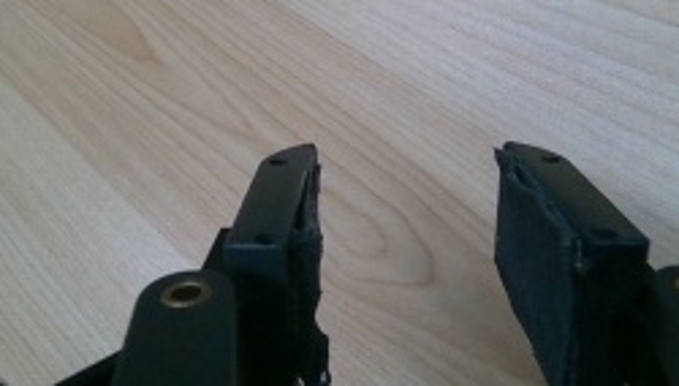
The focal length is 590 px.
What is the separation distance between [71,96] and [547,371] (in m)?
0.179

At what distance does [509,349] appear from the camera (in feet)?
0.436

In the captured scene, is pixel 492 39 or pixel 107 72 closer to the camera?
pixel 492 39

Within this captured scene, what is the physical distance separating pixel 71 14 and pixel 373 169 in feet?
0.449

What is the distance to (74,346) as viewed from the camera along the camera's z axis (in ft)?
0.559

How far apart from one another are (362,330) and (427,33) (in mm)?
82

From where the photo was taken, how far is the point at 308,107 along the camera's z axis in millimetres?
169

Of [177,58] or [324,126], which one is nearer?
[324,126]

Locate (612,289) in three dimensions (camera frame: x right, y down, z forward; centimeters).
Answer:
(3.3, 1.2, 7.1)

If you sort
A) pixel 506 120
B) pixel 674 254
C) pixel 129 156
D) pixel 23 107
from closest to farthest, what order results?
pixel 674 254 → pixel 506 120 → pixel 129 156 → pixel 23 107

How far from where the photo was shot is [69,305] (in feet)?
0.577

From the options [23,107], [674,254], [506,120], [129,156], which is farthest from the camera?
[23,107]

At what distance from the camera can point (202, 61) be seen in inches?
7.38

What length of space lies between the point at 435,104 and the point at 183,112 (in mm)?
79

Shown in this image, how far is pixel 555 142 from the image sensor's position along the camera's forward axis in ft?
0.467

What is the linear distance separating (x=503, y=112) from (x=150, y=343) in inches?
4.41

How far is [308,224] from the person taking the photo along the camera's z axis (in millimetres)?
85

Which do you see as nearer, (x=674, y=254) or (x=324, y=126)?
(x=674, y=254)

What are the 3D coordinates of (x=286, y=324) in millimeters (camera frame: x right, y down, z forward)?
(-7, 16, 76)

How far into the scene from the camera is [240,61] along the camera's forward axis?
18.2 cm

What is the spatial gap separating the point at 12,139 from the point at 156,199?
0.225 ft

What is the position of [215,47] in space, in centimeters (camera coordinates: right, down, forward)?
(-3.9, -4.7, 18.7)

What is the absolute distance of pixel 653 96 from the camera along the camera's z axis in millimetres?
137
